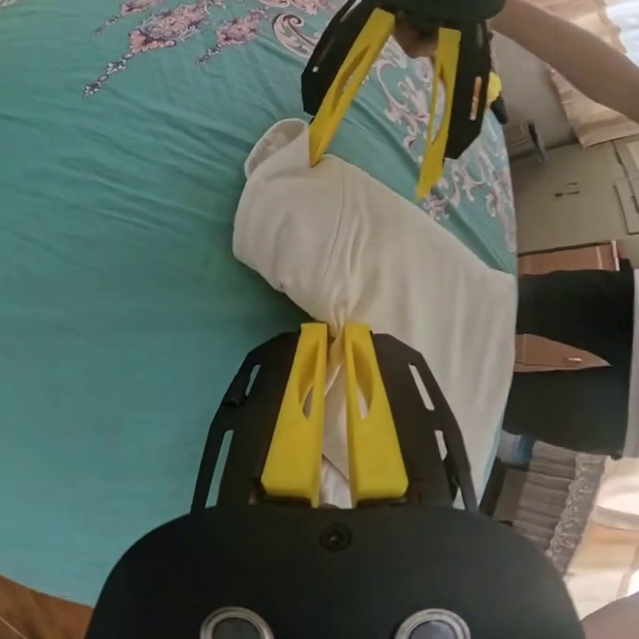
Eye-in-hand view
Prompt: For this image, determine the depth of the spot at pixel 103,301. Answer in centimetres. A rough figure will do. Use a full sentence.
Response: The depth of the spot at pixel 103,301 is 14 cm.

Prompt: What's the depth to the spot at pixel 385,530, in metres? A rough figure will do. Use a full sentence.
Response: From the viewpoint of this photo, the spot at pixel 385,530 is 0.04 m away.

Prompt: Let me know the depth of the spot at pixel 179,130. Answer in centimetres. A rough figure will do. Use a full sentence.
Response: Looking through the camera, the spot at pixel 179,130 is about 16 cm away.

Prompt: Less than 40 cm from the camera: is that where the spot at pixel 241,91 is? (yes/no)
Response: Yes

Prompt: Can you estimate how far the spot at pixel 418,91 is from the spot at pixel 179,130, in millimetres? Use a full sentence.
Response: The Euclidean distance from the spot at pixel 179,130 to the spot at pixel 418,91 measures 396 mm.

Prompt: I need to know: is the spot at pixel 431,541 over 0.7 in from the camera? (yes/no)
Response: Yes

